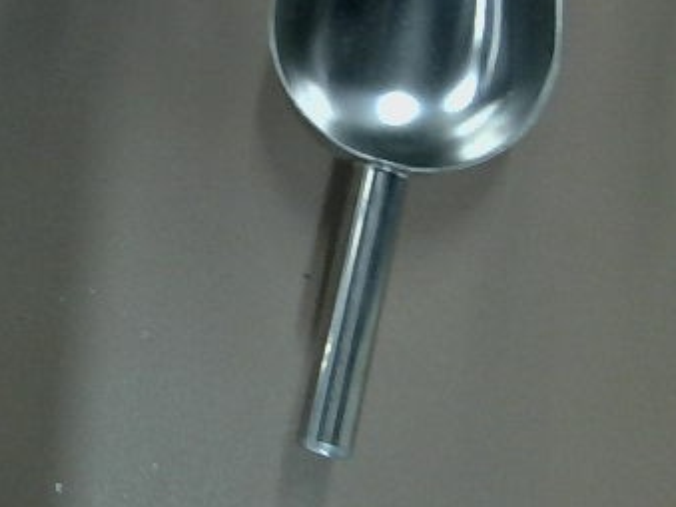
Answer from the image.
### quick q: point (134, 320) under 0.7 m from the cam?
yes

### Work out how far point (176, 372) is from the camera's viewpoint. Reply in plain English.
From where the picture was taken, point (176, 372) is about 0.344 m away.

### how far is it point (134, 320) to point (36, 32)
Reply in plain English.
The 3D distance between point (134, 320) and point (36, 32) comes to 0.112 m.

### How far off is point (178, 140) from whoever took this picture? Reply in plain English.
The range from the camera to point (178, 140) is 0.334 m.

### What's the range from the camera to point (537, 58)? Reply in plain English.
The z-distance from the camera to point (537, 58) is 0.310 m.

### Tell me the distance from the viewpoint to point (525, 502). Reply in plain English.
Point (525, 502) lies at roughly 0.367 m from the camera.

